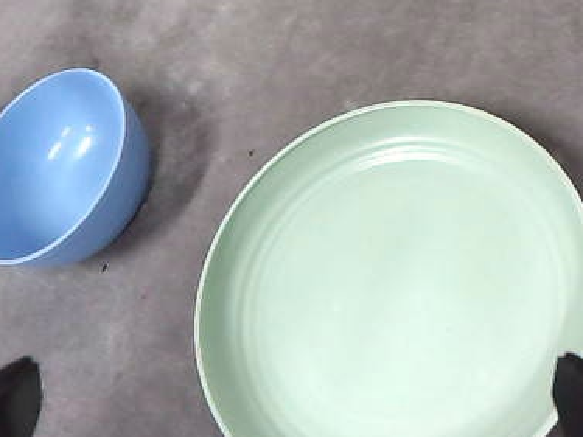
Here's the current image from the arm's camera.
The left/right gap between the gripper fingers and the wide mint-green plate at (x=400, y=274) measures 5.1 cm right.
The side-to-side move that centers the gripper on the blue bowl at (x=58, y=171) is 17.0 cm left.
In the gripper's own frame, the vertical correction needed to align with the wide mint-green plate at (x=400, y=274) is 8.5 cm down.
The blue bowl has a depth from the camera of 49.9 cm.
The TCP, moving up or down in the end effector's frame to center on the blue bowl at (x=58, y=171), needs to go 8.4 cm down.
